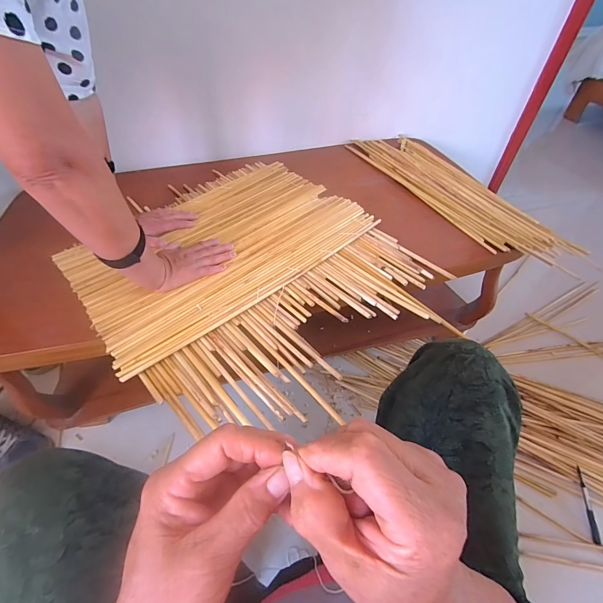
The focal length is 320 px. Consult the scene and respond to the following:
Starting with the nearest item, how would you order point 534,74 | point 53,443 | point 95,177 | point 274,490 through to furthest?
1. point 274,490
2. point 95,177
3. point 53,443
4. point 534,74

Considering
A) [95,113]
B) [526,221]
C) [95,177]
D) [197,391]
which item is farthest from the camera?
[526,221]

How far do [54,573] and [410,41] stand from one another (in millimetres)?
1405

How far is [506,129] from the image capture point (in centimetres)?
109.8

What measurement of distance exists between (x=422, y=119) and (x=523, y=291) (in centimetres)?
71.3

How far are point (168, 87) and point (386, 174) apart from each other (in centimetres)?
58.5

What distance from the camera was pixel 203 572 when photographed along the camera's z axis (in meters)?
0.156

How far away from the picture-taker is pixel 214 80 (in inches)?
31.35

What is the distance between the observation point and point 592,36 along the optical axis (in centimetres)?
182.9

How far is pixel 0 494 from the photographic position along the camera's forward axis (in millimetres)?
288

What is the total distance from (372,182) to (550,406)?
73.1cm

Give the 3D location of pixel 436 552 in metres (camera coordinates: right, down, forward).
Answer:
(0.055, 0.102, 0.129)

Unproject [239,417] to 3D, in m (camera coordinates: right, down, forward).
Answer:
(-0.082, 0.153, 0.419)

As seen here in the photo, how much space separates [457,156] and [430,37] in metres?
0.400

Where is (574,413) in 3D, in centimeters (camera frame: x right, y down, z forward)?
(68.7, 28.1, 80.1)

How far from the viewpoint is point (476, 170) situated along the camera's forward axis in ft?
4.018

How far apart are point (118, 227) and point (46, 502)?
0.312 metres

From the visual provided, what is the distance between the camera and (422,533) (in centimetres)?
13.0

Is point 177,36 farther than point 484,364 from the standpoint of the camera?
Yes

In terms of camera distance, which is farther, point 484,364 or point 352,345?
point 352,345

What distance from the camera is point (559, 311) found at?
1085 mm

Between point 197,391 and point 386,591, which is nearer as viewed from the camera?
point 386,591

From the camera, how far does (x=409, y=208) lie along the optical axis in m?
0.757
